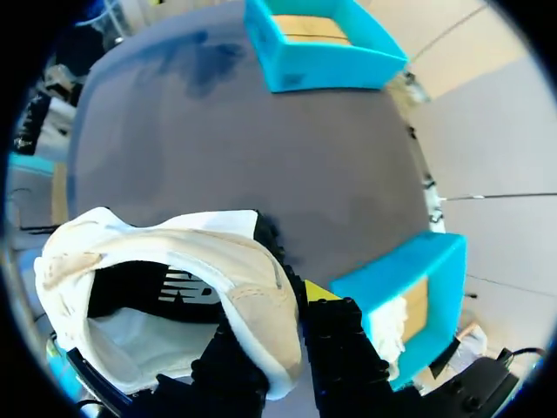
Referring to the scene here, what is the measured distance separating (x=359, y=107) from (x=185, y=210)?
432 millimetres

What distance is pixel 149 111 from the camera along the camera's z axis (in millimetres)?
265

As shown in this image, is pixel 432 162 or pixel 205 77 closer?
pixel 205 77

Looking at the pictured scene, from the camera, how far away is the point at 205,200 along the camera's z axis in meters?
0.298

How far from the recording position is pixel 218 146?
11.84 inches

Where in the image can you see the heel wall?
(261, 321)

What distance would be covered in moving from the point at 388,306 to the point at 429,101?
4.834ft

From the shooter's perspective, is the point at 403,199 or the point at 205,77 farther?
the point at 403,199

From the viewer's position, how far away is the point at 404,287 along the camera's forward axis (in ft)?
0.733

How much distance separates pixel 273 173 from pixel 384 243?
28.1 cm

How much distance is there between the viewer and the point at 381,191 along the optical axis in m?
0.367

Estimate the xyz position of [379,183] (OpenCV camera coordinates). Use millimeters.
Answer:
(195, -68, 366)

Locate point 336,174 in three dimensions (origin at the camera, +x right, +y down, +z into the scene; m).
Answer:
(0.088, -0.077, 0.345)

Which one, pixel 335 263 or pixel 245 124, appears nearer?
pixel 245 124

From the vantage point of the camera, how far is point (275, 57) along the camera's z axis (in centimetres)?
22.4

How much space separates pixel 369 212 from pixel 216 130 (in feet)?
1.141

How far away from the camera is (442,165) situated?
3.523 ft

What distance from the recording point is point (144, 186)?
10.66 inches
